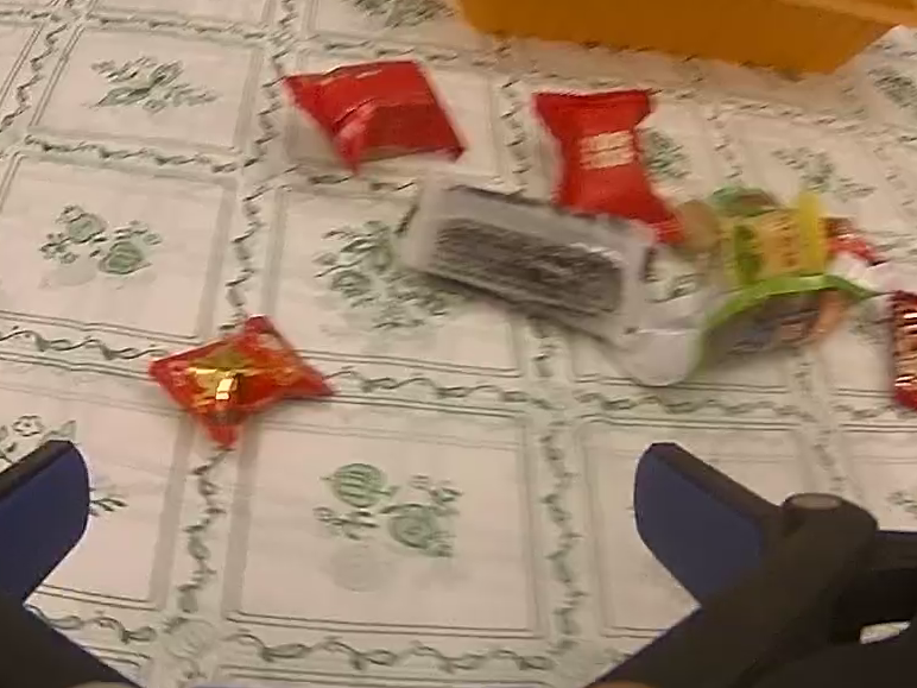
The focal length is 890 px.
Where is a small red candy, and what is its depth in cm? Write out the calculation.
Location: (239, 395)
Opposite edges: (181, 410), (294, 349)
Span in the image = sqrt((294 - 181)^2 + (410 - 349)^2) = 128 px
Actual span ≈ 3.8 cm
Depth = focal length * actual span / span in the image = 890 * 3.8 / 128 = 26.4 cm
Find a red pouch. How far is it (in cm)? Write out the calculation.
Location: (375, 115)
Opposite edges: (365, 62), (378, 160)
Span in the image = sqrt((378 - 365)^2 + (160 - 62)^2) = 99 px
Actual span ≈ 3.7 cm
Depth = focal length * actual span / span in the image = 890 * 3.7 / 99 = 33.3 cm
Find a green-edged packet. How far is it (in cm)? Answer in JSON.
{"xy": [773, 305], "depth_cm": 27.7}
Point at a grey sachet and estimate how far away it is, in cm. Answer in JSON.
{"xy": [524, 264], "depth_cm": 28.6}
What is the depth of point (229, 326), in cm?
27.8
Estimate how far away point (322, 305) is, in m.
0.289
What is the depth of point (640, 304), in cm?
28.9
